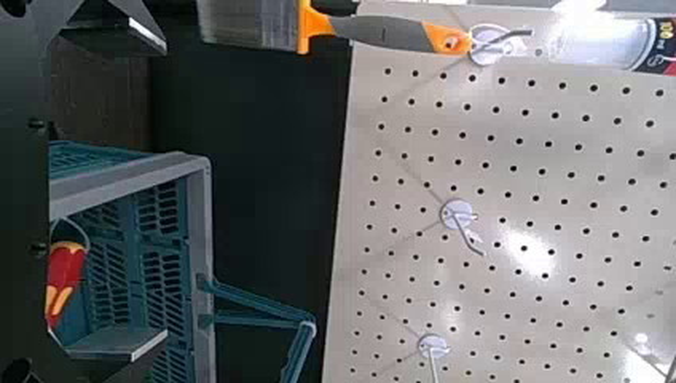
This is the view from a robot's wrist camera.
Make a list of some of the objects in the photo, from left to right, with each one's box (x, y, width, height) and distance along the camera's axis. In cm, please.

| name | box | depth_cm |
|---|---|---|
| teal plastic crate | [49, 140, 101, 40] | 29.3 |
| paintbrush | [198, 0, 274, 56] | 29.8 |
| white pegboard | [324, 2, 352, 381] | 37.7 |
| white pegboard hook | [418, 334, 33, 49] | 42.9 |
| white pegboard hook | [440, 199, 46, 58] | 38.7 |
| white pegboard hook | [469, 24, 65, 43] | 29.7 |
| clear plastic tube | [547, 13, 108, 57] | 24.3 |

